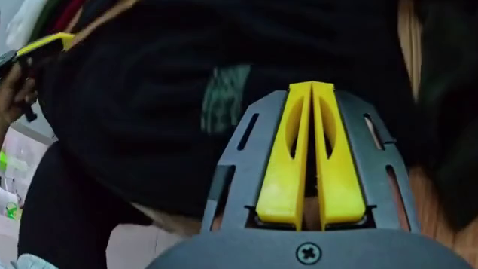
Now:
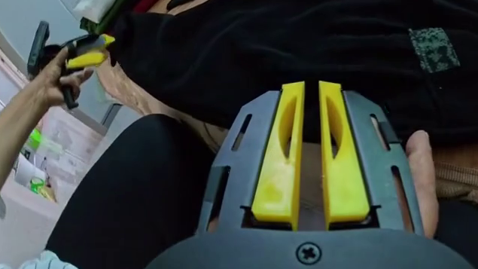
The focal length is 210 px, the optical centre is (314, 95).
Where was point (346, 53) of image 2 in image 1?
[150, 107]
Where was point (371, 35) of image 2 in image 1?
[175, 82]
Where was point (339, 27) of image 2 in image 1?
[155, 73]
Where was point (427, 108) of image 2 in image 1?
[192, 176]
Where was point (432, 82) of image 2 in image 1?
[205, 145]
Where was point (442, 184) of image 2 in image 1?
hidden
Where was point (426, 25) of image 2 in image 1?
[235, 62]
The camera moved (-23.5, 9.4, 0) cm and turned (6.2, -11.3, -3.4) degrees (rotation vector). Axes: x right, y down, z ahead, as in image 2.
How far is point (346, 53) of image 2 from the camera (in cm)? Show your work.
Match in image 1: (150, 107)
Lens distortion: too large to triangulate
Estimated depth ≈ 29.5 cm
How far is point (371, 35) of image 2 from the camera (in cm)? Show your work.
Match in image 1: (175, 82)
Lens distortion: too large to triangulate
Estimated depth ≈ 30.7 cm
